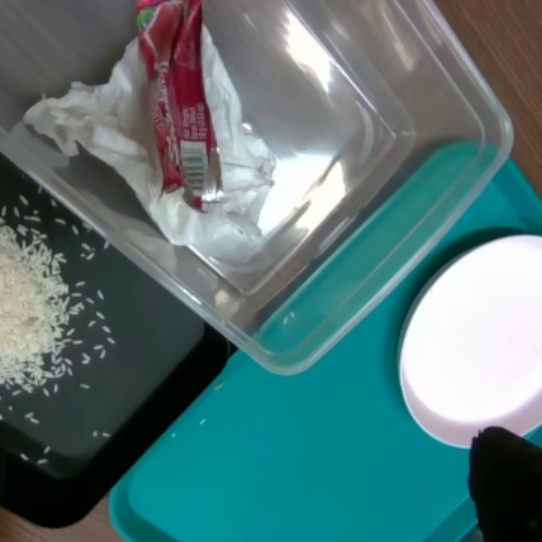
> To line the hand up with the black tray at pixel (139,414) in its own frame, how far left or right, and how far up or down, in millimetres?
To line the gripper up with the black tray at pixel (139,414) in its own frame, it should move 75 millimetres to the left and 183 millimetres down.
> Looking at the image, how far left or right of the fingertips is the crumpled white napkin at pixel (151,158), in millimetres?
It comes to 49 millimetres to the left.
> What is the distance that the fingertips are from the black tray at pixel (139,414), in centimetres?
The gap is 28.8 centimetres.
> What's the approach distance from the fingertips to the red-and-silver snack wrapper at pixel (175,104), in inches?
I'd say 8.3 inches.
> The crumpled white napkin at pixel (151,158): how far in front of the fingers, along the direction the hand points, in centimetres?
Looks like 20.1 centimetres.
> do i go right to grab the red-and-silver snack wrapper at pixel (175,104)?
No.
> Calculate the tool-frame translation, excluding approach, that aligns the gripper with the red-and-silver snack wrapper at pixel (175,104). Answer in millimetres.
Move 36 millimetres to the left and 37 millimetres up.
